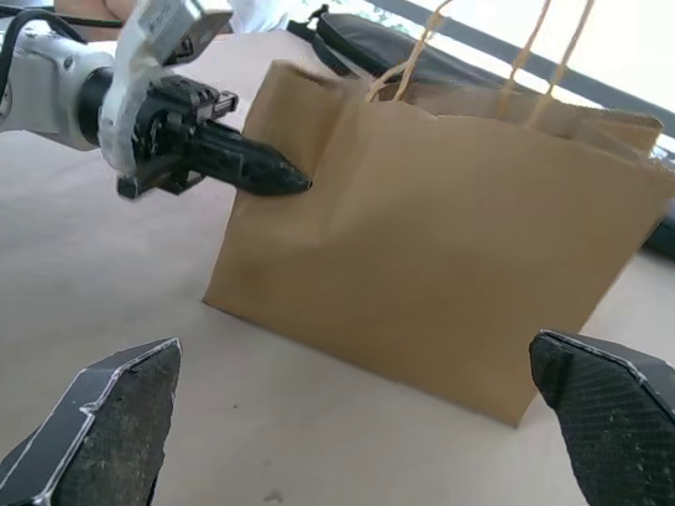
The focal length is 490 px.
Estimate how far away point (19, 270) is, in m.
0.290
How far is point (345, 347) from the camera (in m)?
0.288
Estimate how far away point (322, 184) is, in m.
0.272
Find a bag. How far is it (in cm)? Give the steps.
Position in the image: (458, 229)
Opposite edges: (247, 125), (615, 275)
Span in the image = √((615 − 247)² + (275 − 125)²) = 397 px
Actual span ≈ 20.8 cm
Distance from the camera = focal length × actual span ÷ span in the image = 490 × 20.8 ÷ 397 = 25.7 cm
